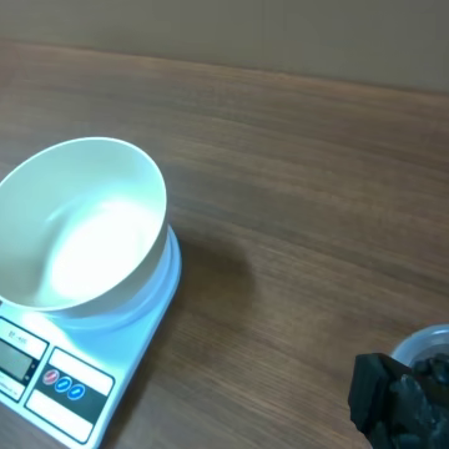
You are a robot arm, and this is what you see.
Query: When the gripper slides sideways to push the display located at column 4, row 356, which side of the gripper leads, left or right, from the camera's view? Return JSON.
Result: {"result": "left"}
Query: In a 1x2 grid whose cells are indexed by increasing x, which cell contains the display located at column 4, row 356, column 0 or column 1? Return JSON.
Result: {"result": "column 0"}
